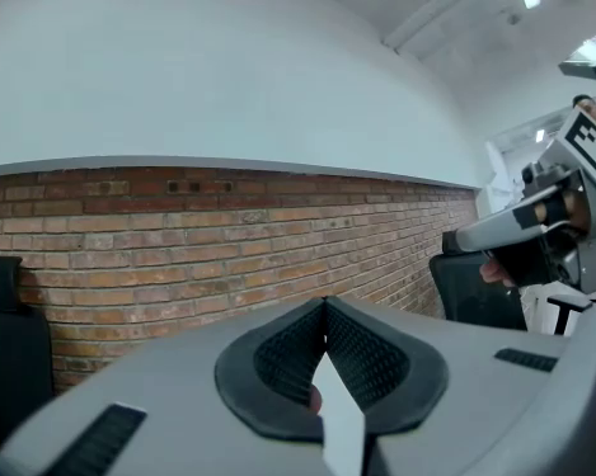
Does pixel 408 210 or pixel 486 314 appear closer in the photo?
pixel 486 314

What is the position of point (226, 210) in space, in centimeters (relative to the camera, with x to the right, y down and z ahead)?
(-25.4, -9.5, 66.5)

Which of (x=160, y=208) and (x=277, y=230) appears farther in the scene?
(x=277, y=230)

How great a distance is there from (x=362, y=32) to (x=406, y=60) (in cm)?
66.5

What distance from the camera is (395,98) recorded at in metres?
1.006

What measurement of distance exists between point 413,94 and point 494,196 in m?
2.250

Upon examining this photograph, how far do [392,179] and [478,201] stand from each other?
2.174 metres

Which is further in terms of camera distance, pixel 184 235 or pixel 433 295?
pixel 433 295

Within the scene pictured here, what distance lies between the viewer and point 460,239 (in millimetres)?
137

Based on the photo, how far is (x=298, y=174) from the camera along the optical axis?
2.605 feet

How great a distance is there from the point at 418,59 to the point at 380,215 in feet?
7.691

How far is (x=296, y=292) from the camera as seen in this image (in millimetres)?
761

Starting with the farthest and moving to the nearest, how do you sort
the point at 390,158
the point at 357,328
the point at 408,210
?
1. the point at 408,210
2. the point at 390,158
3. the point at 357,328

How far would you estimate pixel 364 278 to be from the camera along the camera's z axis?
91.7 centimetres

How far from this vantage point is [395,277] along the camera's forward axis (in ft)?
3.367

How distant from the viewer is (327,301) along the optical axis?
103mm

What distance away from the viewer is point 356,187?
3.091 ft

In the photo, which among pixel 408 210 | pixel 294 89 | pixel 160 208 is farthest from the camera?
pixel 408 210

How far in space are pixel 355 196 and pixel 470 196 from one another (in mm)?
2246

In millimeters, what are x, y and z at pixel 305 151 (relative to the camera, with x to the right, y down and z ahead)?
(23, -317, 656)

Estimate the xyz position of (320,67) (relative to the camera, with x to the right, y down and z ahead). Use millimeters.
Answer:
(90, -840, 719)

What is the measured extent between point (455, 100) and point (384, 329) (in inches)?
144.54

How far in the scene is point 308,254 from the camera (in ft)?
2.602
